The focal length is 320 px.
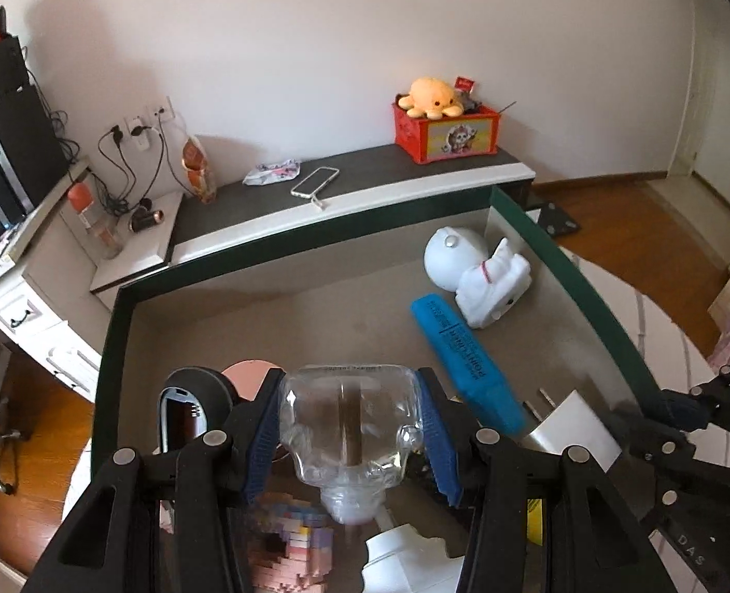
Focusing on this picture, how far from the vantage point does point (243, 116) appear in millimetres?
850

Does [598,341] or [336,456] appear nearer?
[336,456]

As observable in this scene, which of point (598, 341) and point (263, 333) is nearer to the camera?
point (598, 341)

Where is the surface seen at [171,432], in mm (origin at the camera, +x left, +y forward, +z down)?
(81, 109, 58)

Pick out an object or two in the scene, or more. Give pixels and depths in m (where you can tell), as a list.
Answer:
- orange plush octopus [431,97]: 0.814 m
- clear plastic bottle [350,425]
- pink block toy [288,560]: 0.096 m
- computer [13,155]
- phone [315,181]: 0.922 m
- dark-green-rimmed box [304,249]: 0.200 m

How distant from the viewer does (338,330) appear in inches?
7.96

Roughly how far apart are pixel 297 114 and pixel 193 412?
3.391ft

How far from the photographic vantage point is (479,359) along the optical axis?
0.167 metres

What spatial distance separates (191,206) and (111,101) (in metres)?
0.485

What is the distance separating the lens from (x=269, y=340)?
0.659 feet

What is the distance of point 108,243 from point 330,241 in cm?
90.9

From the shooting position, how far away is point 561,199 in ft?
4.832

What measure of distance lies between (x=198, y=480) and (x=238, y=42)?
1053mm

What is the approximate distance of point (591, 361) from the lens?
0.148 m

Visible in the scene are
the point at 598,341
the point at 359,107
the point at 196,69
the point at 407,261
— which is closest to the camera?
the point at 598,341

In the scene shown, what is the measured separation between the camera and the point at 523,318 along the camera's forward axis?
19.7cm

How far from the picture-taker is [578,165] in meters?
1.414

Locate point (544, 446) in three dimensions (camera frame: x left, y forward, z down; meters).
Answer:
(-0.088, 0.125, 0.072)
